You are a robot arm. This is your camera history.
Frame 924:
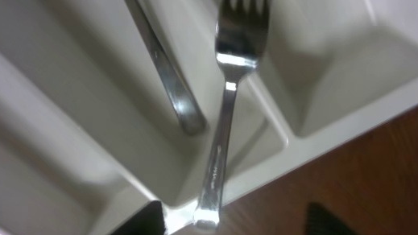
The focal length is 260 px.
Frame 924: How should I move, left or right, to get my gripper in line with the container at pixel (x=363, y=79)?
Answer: right
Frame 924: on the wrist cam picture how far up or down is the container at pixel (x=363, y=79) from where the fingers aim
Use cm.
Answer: up 2.3 centimetres
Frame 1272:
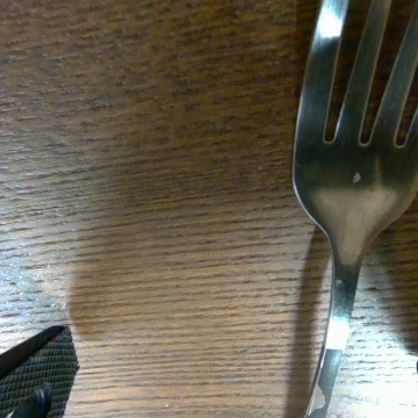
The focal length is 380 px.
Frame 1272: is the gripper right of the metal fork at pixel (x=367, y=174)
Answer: no
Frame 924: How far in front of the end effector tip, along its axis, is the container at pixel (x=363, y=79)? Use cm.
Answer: roughly 9.6 centimetres
